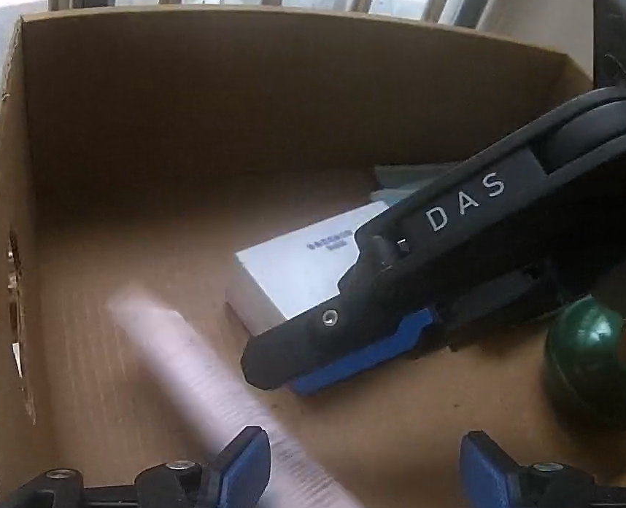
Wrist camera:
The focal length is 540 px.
the point at <238, 231> distance to camera:
32.4 centimetres
straight-line distance the point at <54, 353> to the point at <13, 4>:
42.1 centimetres
the point at <13, 4> depth:
45.9 centimetres
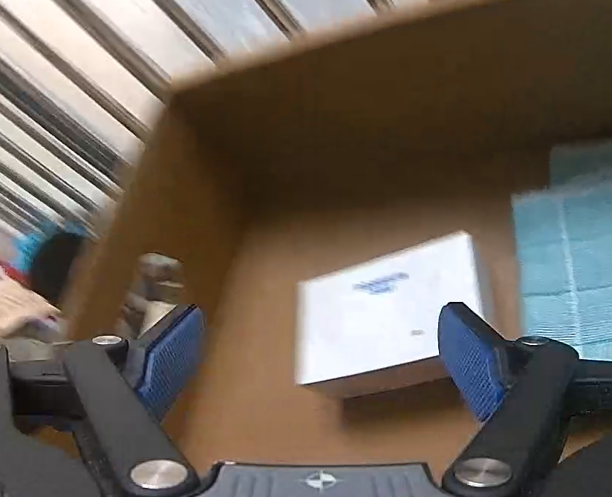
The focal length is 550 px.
the point at <111, 417> distance to camera:
7.1 centimetres
straight-line distance the point at <111, 417> to the point at <272, 270>:
30.2 centimetres
the point at <82, 63> depth:
80.4 centimetres
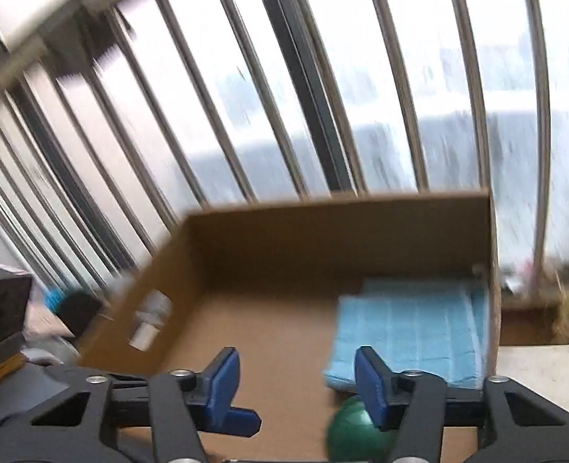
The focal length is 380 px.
the point at <261, 115> distance to camera:
76.8 centimetres
straight-line distance the point at <261, 115> to the point at <321, 47>:
19.2 centimetres
the point at <545, 59> depth:
53.7 centimetres
